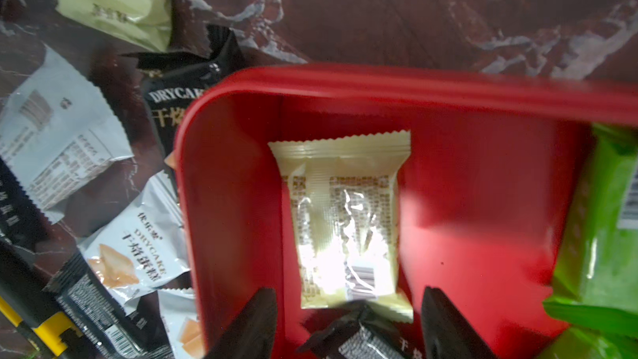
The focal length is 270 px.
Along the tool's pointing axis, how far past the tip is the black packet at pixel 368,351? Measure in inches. It's 0.4 in.
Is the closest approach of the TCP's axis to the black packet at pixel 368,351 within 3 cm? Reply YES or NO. NO
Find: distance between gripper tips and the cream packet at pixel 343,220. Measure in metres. 0.027 m, roughly.
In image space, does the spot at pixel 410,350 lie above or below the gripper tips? The spot at pixel 410,350 appears below the gripper tips in the photo.
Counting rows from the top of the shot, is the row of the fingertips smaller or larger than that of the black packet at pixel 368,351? The row number is smaller for the fingertips.
